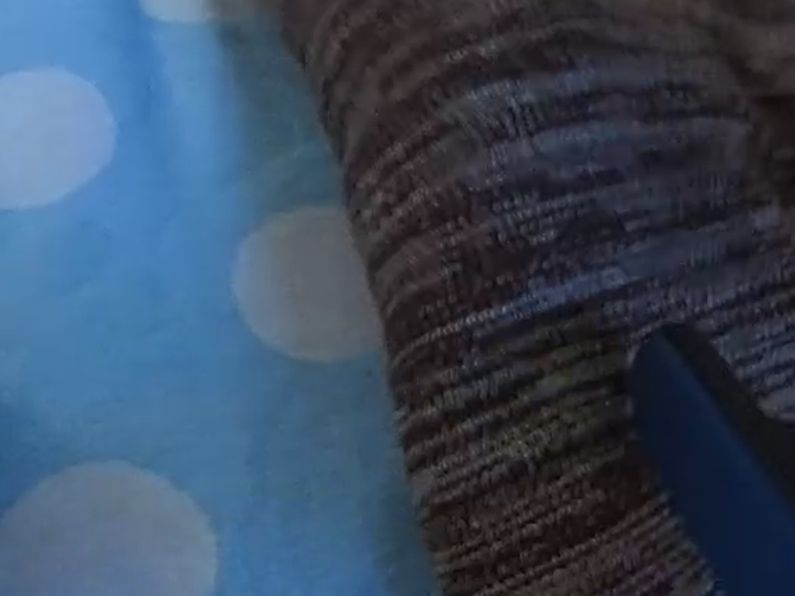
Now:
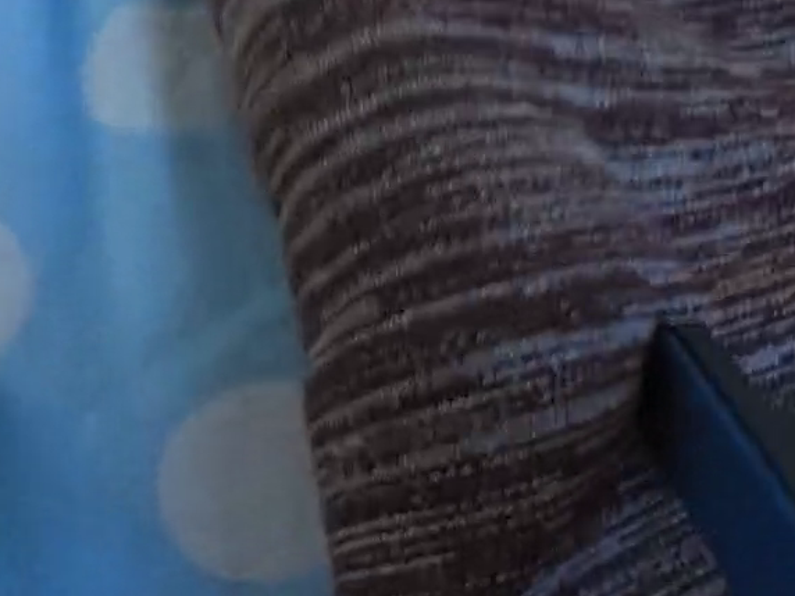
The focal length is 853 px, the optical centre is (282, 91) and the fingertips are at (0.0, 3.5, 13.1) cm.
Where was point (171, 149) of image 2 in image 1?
[221, 34]
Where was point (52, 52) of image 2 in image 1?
out of view
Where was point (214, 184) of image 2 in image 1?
[261, 61]
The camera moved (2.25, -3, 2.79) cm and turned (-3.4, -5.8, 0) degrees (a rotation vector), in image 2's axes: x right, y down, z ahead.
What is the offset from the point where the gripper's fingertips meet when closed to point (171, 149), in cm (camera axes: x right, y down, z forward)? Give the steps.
Same point in image 1: (221, 34)
Lens distortion: small
With the camera's turn undone = (221, 34) rotated by (3.4, 5.8, 0) degrees = (307, -17)
Disparity in y = -17 - 149 = -166 px
Pixels from centre = -17 - 91 = -108 px
Depth = (focal length * move down - pixels from centre * move ahead) / disparity = (853 * (-3) - (-108) * 2.79) / (-166) = (-2559 - (-301.32)) / (-166) = -2257.68 / (-166) = 13.6 cm
Right of the camera = (x - centre x) * depth / focal length = (171 - 282) * 13.6 / 853 = -1.8 cm
Down from the camera = (y - centre y) * depth / focal length = (149 - 91) * 13.6 / 853 = 0.9 cm
From the fingertips = (right, down, depth) - fingertips = (-1.8, 0.9, 13.6) - (0.0, 3.5, 13.1) = (-1.8, -2.6, 0.5) cm
Between the fingers? no
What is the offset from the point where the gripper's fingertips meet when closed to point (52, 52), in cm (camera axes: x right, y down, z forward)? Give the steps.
Same point in image 1: out of view, so can't triangulate
Depth by eye ~ 14.6 cm
Right of the camera = (x - centre x) * depth / focal length = (52 - 282) * 14.6 / 853 = -3.9 cm
Down from the camera = (y - centre y) * depth / focal length = (52 - 91) * 14.6 / 853 = -0.7 cm
From the fingertips = (right, down, depth) - fingertips = (-3.9, -0.7, 14.6) - (0.0, 3.5, 13.1) = (-3.9, -4.2, 1.5) cm
Between the fingers? no
